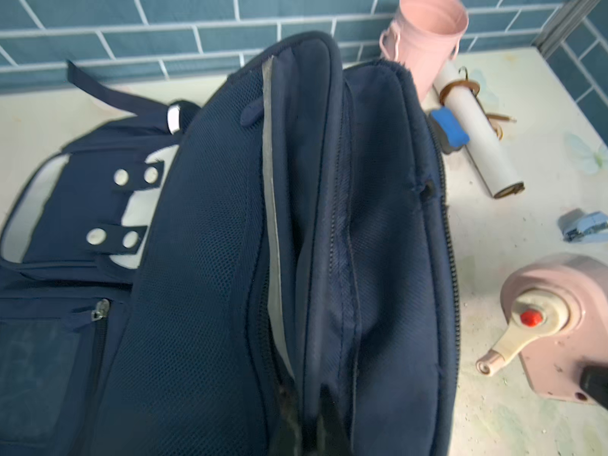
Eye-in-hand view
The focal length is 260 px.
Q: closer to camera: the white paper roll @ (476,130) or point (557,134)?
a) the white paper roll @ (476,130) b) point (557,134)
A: a
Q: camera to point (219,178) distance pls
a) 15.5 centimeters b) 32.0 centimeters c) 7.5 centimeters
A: a
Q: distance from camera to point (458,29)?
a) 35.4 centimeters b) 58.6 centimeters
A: a
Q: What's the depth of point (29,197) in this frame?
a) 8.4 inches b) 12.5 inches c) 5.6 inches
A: b
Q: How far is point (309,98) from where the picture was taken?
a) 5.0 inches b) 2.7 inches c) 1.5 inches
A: a
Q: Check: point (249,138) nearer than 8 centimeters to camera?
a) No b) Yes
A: a
